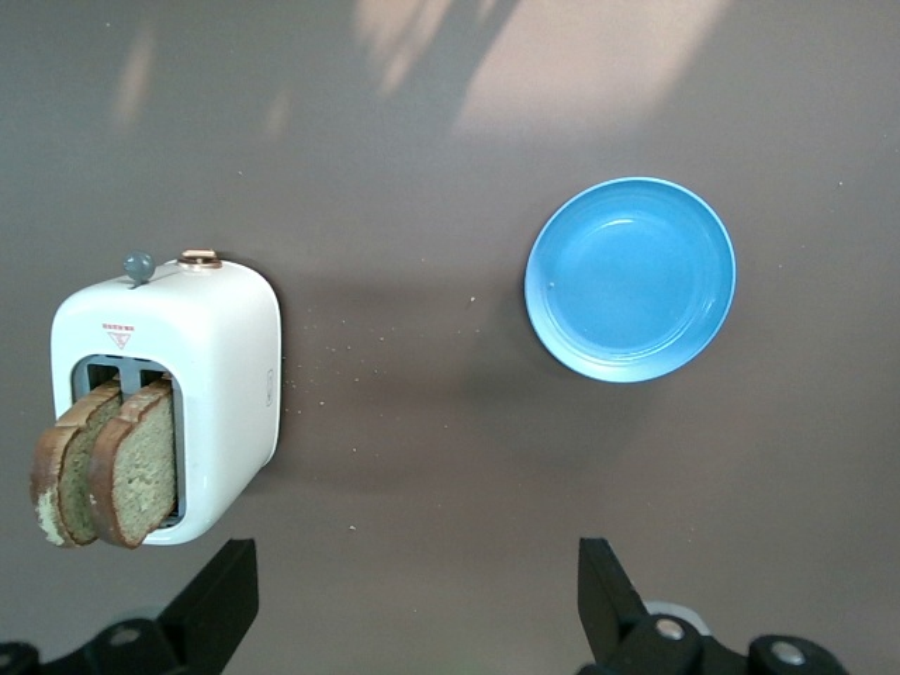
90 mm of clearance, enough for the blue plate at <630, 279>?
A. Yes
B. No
B
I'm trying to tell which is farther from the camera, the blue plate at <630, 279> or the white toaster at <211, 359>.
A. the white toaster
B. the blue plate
B
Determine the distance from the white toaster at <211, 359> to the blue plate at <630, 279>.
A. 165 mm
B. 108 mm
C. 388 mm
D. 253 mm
C
